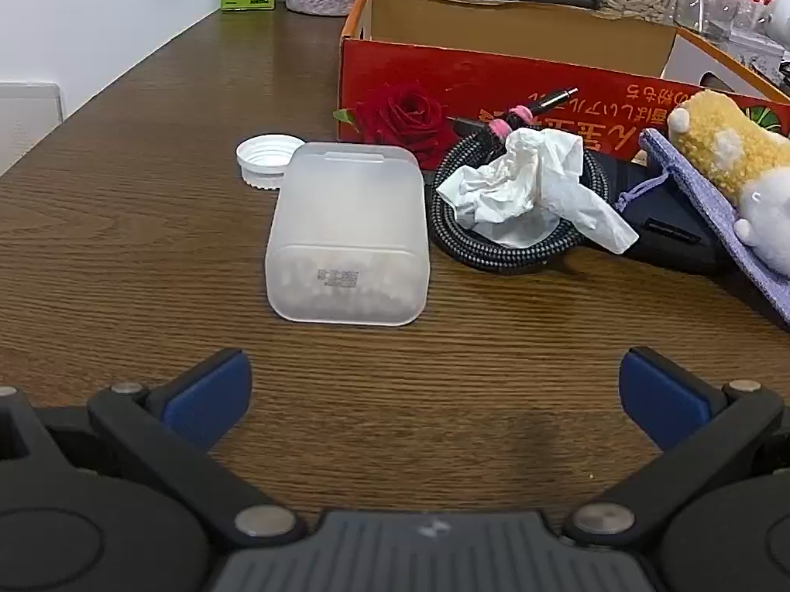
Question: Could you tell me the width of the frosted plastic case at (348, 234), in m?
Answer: Maybe 0.064 m.

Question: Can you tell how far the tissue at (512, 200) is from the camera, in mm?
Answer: Roughly 272 mm from the viewpoint.

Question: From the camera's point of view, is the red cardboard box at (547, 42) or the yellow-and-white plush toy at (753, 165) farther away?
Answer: The red cardboard box is farther.

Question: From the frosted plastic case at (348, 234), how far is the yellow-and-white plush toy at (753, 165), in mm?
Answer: It comes to 244 mm.

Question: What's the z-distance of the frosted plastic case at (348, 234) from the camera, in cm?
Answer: Its depth is about 22.5 cm.

